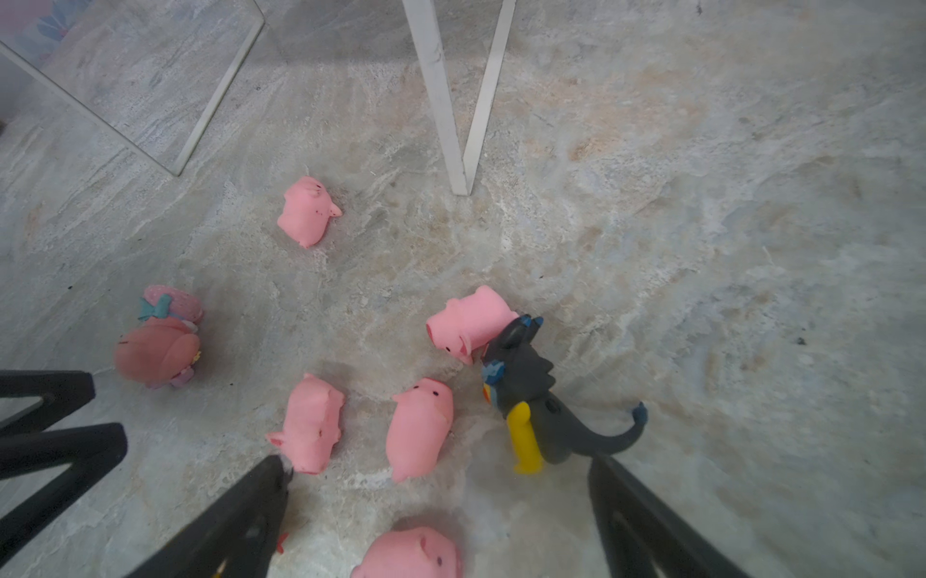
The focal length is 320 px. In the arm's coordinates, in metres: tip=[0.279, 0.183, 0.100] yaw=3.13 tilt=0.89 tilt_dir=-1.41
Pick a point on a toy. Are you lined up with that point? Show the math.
Toy: pixel (422, 418)
Where the gripper would land, going straight down: (479, 459)
Gap right in the picture ~ -0.025 m
Gap up in the picture ~ 0.019 m
Picture right, in the arm's axes = (cos(yaw), sin(yaw)) = (cos(3.13), sin(3.13)) = (-1.000, 0.012)
Picture up, in the arm's axes = (-sin(yaw), cos(yaw)) = (-0.012, -1.000)
Move = gap right * picture right + gap up * picture up = -0.025 * (-1.000, 0.012) + 0.019 * (-0.012, -1.000) = (0.025, -0.019) m
Goal = tip + move = (0.279, 0.183) + (0.025, -0.019) = (0.304, 0.164) m
Length of the move = sqrt(0.025**2 + (-0.019)**2) = 0.031 m
Lined up (within 0.02 m)? 0.031 >= 0.02, so no
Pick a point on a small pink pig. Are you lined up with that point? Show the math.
Small pink pig: pixel (310, 434)
Where the gripper would land, going straight down: (479, 459)
Gap right in the picture ~ -0.085 m
Gap up in the picture ~ 0.011 m
Picture right, in the arm's axes = (cos(yaw), sin(yaw)) = (cos(3.13), sin(3.13)) = (-1.000, 0.012)
Picture up, in the arm's axes = (-sin(yaw), cos(yaw)) = (-0.012, -1.000)
Move = gap right * picture right + gap up * picture up = -0.085 * (-1.000, 0.012) + 0.011 * (-0.012, -1.000) = (0.085, -0.012) m
Goal = tip + move = (0.279, 0.183) + (0.085, -0.012) = (0.364, 0.171) m
Length of the move = sqrt(0.085**2 + (-0.012)**2) = 0.086 m
Lined up (within 0.02 m)? 0.086 >= 0.02, so no
